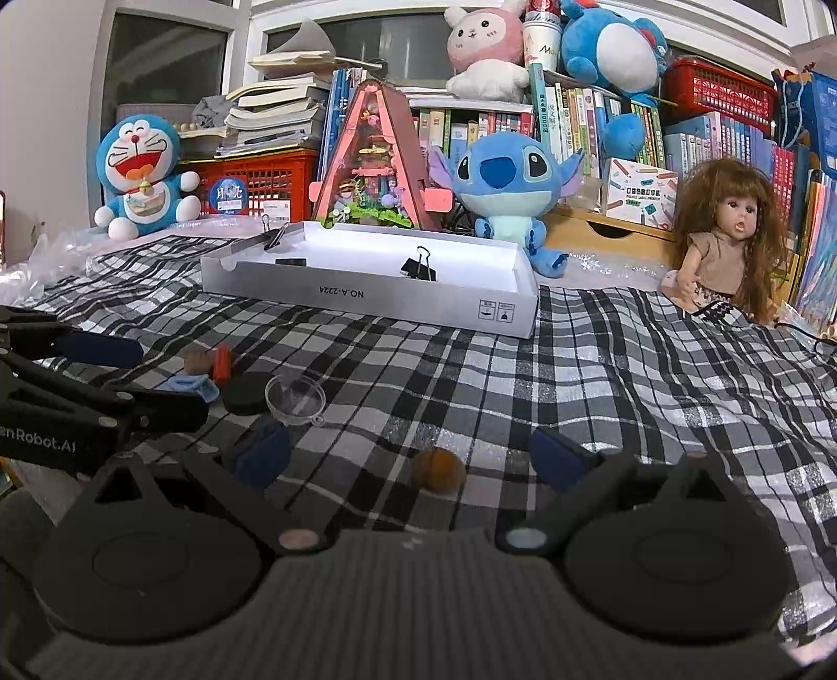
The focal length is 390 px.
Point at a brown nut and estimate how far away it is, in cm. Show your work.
Position in the image: (438, 469)
Edges: (412, 460), (464, 481)
Size in the image = √((464 − 412)² + (481 − 460)²) = 56 px
Actual size ≈ 2.4 cm
Distance from the camera = focal length × actual size / size in the image = 390 × 2.4 / 56 = 16.7 cm
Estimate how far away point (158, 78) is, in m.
0.592
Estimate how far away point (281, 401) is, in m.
0.194
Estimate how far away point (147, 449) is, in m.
0.148
